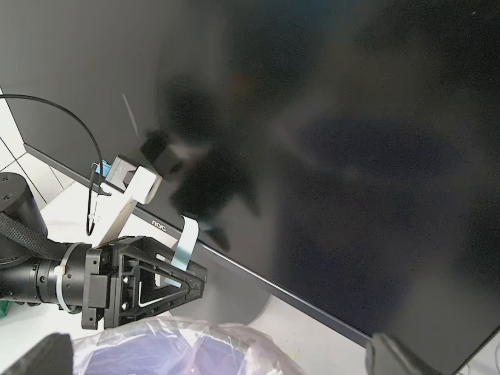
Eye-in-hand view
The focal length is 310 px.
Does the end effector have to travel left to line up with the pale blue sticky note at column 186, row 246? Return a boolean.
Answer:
True
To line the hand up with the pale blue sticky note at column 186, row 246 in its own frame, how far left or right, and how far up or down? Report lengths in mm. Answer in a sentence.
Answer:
It's 39 mm left and 124 mm down in the gripper's frame.
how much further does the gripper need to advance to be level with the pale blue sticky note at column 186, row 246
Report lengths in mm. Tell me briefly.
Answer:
Estimated 201 mm.
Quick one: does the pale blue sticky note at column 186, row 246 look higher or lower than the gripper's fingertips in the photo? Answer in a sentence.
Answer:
In the photo, the pale blue sticky note at column 186, row 246 appears higher than the gripper's fingertips.
